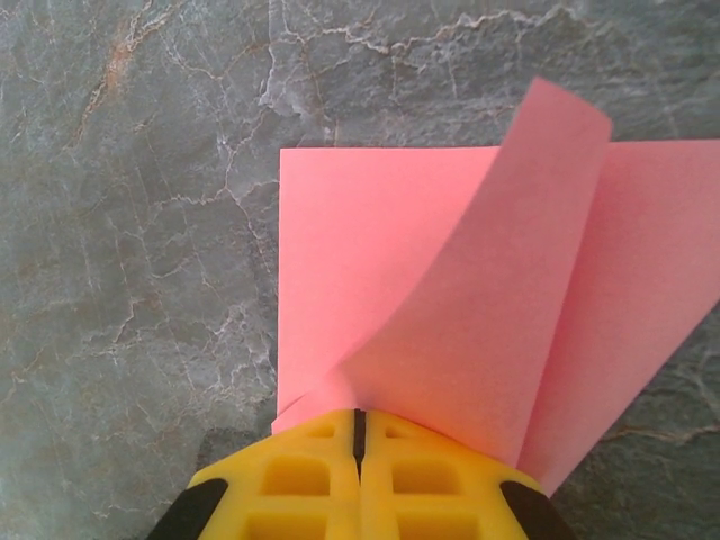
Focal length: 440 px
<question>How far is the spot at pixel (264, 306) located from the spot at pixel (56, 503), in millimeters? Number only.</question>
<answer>160</answer>
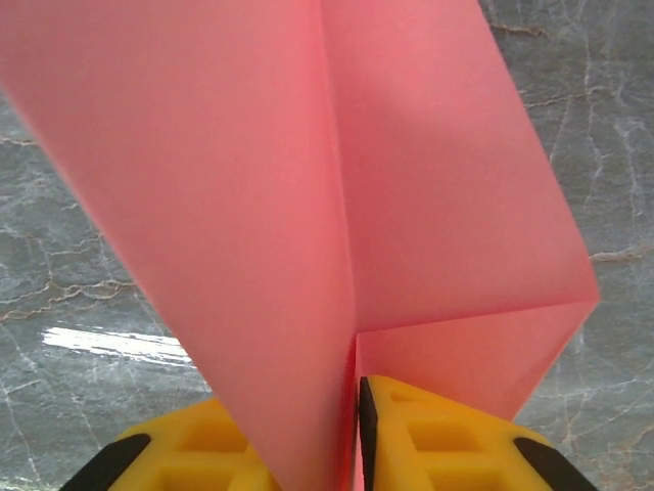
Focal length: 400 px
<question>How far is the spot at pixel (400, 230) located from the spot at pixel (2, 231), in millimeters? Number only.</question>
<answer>95</answer>
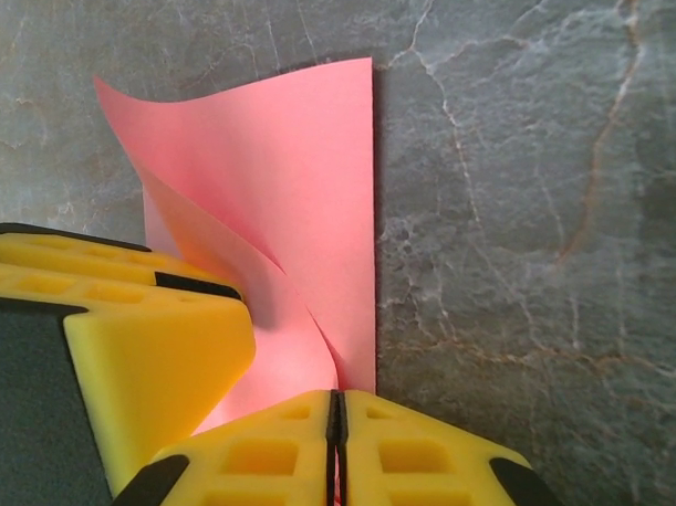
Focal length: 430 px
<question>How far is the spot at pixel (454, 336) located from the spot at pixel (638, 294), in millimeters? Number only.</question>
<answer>29</answer>
